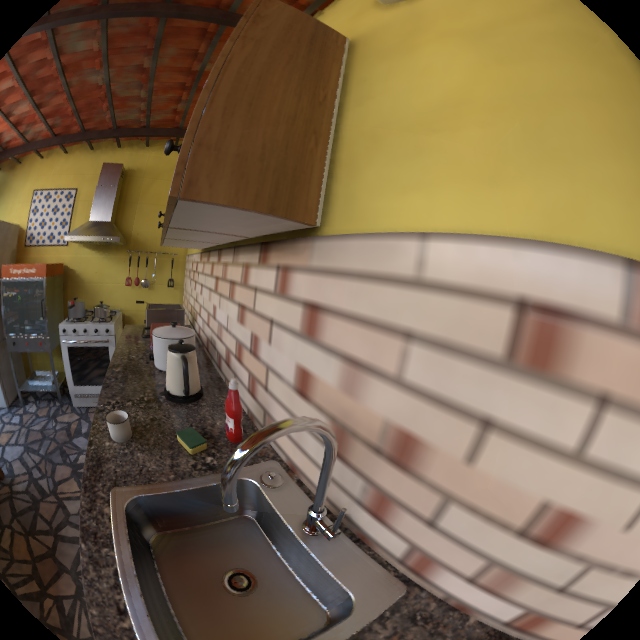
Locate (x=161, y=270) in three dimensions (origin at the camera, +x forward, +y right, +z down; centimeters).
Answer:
(235.0, -177.3, -55.4)

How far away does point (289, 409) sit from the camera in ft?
2.12

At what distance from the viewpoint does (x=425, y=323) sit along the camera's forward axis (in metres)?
0.34

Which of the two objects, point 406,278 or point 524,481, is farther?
point 406,278

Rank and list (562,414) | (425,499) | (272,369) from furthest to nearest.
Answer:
(272,369) > (425,499) > (562,414)

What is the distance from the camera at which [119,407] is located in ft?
2.29

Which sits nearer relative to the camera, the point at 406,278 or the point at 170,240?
the point at 406,278

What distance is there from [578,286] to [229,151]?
57.7 centimetres

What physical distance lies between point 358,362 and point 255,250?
583mm

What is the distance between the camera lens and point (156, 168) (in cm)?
198.5

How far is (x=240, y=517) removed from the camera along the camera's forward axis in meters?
0.57

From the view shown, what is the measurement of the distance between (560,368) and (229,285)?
3.720 ft

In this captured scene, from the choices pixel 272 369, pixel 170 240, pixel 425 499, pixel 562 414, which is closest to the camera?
pixel 562 414

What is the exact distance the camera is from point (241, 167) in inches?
15.60

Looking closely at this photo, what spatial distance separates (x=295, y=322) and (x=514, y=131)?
1.976 ft

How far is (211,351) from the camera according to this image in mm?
1355

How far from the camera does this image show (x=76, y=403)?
1490 mm

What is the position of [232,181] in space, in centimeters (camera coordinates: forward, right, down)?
(39.5, -16.4, -25.9)

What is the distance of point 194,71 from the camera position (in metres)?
0.95

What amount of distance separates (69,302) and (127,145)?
1.80 metres

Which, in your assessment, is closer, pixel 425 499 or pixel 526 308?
pixel 526 308

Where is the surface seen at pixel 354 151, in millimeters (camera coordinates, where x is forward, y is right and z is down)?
(454, 76, -369)

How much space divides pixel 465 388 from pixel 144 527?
0.82m
